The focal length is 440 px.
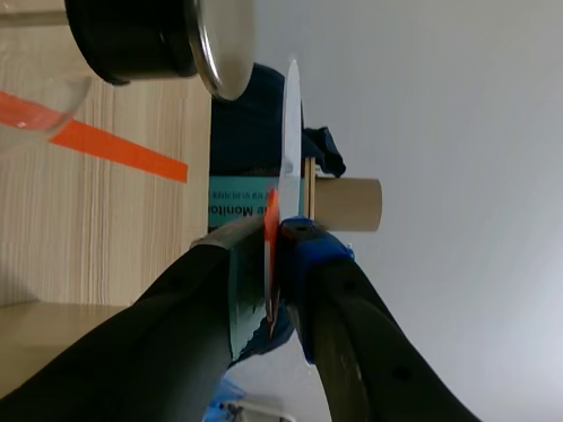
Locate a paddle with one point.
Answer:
[289,125]

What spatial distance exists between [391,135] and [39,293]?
93.5 cm

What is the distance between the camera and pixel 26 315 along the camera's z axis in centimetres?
22.9

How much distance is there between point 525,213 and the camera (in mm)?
1140

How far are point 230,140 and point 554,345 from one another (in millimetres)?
1491

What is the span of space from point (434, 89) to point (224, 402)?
1632 millimetres

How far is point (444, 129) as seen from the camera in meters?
1.04

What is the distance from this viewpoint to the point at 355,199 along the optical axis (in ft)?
2.04

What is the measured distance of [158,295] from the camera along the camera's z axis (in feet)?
0.28

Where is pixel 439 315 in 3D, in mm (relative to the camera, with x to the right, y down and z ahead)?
(540, 357, 1467)

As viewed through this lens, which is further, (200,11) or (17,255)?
(17,255)

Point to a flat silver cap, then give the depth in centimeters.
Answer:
[226,10], 12.6 centimeters

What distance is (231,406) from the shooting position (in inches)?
79.94

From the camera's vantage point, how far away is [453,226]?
3.971 ft

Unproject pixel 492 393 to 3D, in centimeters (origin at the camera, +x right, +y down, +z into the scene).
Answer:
(88.0, 76.2, 175.2)

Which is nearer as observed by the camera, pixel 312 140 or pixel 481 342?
pixel 312 140

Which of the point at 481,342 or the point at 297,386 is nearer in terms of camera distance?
the point at 481,342

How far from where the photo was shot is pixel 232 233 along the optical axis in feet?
0.36

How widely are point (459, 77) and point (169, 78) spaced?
965 millimetres
